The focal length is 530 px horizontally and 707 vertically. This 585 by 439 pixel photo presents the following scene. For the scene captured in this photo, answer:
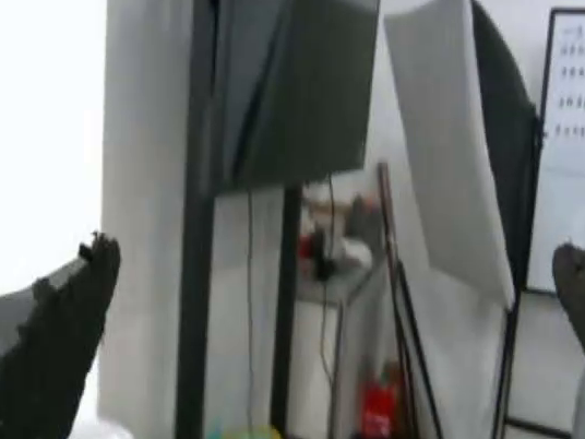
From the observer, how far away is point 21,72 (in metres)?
0.820

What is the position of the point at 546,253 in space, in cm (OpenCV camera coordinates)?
(113.9, 11.7, 235.9)

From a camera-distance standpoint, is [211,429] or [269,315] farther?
[269,315]

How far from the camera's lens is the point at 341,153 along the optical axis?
130.6 cm

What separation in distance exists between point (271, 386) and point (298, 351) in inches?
14.48

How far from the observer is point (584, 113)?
220.8 cm

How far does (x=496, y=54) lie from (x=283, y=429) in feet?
3.246

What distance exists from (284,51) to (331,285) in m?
1.105

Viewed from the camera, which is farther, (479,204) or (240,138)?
(479,204)

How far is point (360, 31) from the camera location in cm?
135.1

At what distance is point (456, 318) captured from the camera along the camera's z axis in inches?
110.43

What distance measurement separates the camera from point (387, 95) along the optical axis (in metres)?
2.803

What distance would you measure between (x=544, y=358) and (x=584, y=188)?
687 millimetres

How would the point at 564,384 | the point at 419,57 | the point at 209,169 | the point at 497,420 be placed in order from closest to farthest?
1. the point at 209,169
2. the point at 419,57
3. the point at 497,420
4. the point at 564,384

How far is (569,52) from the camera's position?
2208 mm

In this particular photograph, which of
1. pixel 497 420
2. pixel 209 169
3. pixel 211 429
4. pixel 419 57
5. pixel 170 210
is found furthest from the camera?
pixel 497 420

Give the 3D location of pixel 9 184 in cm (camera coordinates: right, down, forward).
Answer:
(-45.0, -4.2, 84.1)

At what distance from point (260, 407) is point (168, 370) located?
43.9 cm

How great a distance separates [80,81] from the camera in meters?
0.785

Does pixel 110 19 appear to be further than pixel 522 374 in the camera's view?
No

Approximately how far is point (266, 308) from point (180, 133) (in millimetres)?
510

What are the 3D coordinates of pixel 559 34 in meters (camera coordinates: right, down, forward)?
(1.109, -0.575, 2.215)

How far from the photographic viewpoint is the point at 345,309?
73.90 inches
